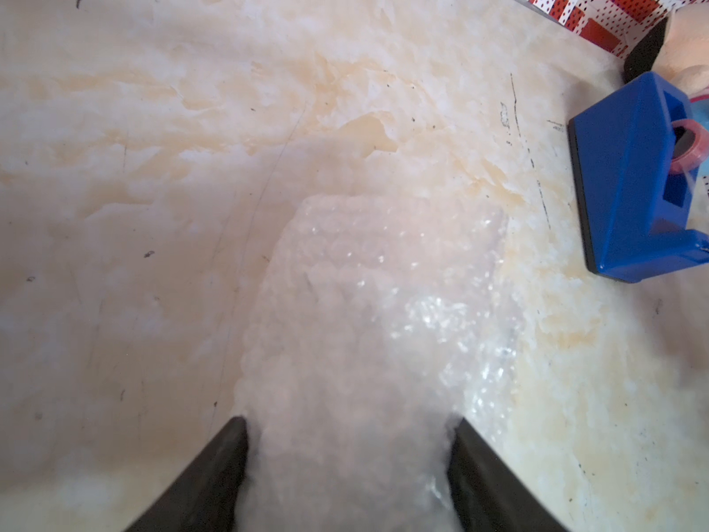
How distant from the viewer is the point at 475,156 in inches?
9.03

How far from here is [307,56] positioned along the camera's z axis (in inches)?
7.23

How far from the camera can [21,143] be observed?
0.12 metres

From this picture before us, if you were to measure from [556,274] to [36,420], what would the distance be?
0.31 meters

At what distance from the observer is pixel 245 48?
0.17 m

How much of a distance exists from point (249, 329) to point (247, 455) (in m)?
0.06

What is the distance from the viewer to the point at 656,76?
0.25 meters

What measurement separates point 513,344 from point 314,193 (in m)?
0.16

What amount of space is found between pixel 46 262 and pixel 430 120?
0.23 metres

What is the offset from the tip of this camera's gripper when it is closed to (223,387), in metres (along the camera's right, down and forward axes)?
(-0.054, 0.000, 0.033)

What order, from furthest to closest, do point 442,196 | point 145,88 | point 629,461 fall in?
1. point 629,461
2. point 442,196
3. point 145,88

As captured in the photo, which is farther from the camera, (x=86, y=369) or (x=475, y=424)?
(x=475, y=424)

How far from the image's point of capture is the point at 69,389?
0.11 metres

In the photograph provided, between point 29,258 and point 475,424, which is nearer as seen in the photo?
point 29,258

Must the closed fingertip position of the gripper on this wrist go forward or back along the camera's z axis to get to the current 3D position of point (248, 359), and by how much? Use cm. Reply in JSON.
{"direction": "forward", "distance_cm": 4.0}

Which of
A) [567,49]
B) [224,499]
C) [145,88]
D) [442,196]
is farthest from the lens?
[567,49]

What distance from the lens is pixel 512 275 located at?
21.8 cm

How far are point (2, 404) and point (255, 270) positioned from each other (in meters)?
0.10

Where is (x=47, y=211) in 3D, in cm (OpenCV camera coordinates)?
(-12.5, -2.1, 11.5)

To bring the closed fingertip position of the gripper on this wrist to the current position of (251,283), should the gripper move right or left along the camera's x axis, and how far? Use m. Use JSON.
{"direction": "left", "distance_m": 0.046}

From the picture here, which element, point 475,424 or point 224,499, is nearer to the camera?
point 224,499

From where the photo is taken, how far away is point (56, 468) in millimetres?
103

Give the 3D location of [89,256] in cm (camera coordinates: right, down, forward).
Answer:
(-10.9, -0.4, 11.8)

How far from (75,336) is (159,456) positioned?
0.180 feet

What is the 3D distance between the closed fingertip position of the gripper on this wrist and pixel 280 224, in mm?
97

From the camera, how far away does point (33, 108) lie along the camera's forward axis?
12.0cm

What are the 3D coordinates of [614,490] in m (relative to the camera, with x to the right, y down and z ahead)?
(0.182, 0.147, 0.216)
